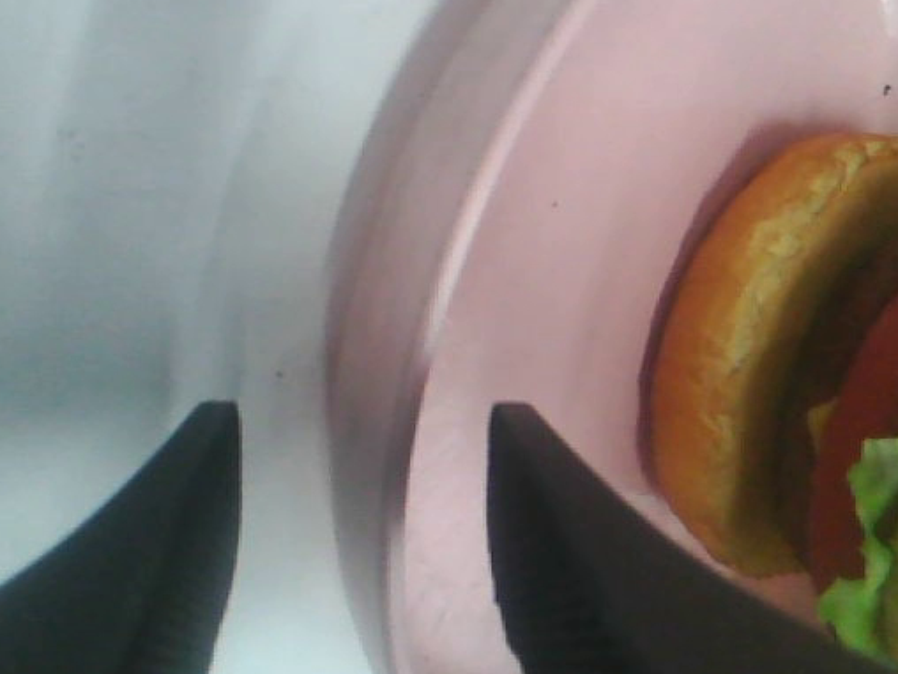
Moving straight along its axis, the tool tip reaches the level of the burger at (791, 377) after 55 mm.
The three-part move needed to put the fingertips on the pink plate at (582, 200) is 43 mm right, 17 mm up and 61 mm forward.
To grasp the burger at (791, 377), the jaws have to slide right.
